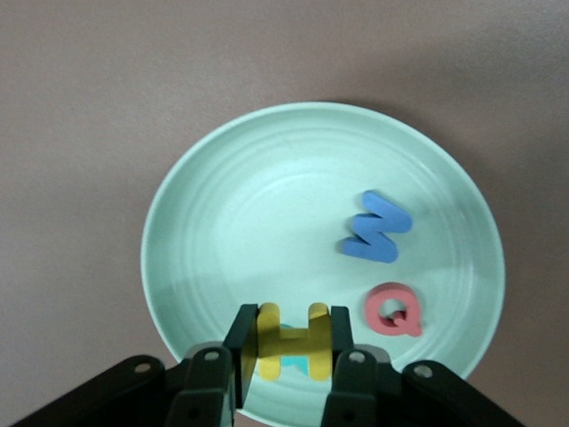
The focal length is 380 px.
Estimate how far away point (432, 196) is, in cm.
20.8
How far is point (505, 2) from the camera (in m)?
0.190
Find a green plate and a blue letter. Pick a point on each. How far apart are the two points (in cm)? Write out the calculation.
Green plate: at (245, 220), depth ≈ 22.8 cm
Blue letter: at (375, 228), depth ≈ 21.3 cm
Offset across the image ≈ 7.6 cm
Depth offset = 22.8 − 21.3 = 1.5 cm
Total distance = √(offset across the image² + depth offset²) = √(7.6² + 1.5²) = 7.7 cm
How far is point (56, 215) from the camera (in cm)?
24.3
